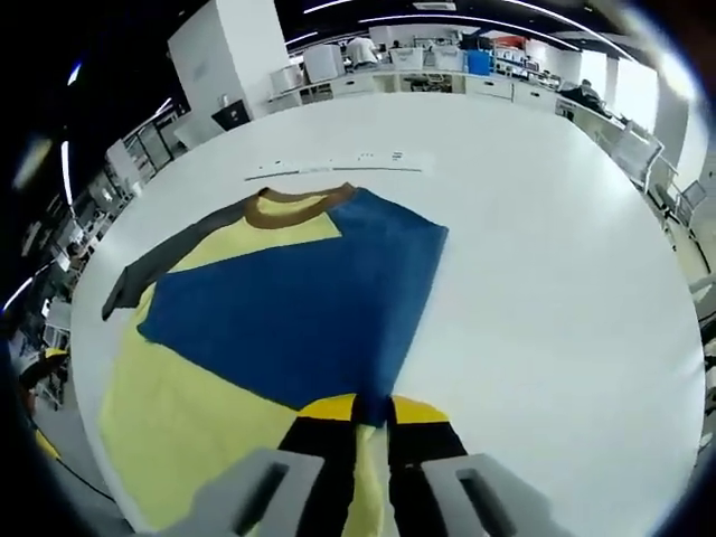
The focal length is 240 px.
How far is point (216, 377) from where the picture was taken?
5.40 inches

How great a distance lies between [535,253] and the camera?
6.19 inches

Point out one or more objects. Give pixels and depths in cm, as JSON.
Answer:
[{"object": "brown collar", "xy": [293, 203], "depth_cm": 24.0}, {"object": "blue sleeve", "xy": [303, 302], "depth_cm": 15.6}, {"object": "table", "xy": [335, 171], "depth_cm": 27.5}]

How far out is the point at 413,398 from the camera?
0.384ft

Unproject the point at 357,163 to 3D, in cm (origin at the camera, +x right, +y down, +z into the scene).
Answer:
(-1.6, -15.9, 27.7)

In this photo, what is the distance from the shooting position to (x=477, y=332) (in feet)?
0.43

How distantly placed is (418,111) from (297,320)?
514 mm

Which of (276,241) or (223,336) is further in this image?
(276,241)

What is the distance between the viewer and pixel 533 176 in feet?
0.73

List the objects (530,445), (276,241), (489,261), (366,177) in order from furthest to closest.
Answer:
(366,177) → (276,241) → (489,261) → (530,445)

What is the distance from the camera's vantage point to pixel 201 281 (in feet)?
0.63

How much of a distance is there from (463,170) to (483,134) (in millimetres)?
160

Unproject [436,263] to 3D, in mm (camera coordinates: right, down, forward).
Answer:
(48, -16, 162)

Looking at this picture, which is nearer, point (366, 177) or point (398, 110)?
point (366, 177)

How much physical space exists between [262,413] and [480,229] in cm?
21.3

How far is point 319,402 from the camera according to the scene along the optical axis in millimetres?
92

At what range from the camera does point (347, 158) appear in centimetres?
29.3

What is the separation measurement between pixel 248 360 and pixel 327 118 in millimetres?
580
